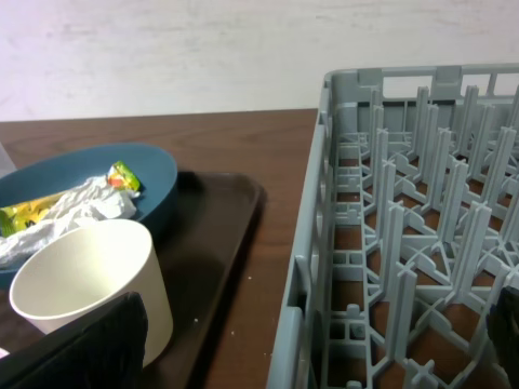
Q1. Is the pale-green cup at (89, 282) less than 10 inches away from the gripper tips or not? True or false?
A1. True

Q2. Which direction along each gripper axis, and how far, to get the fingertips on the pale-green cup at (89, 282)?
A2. Left 6.2 inches, down 3.4 inches and forward 4.8 inches

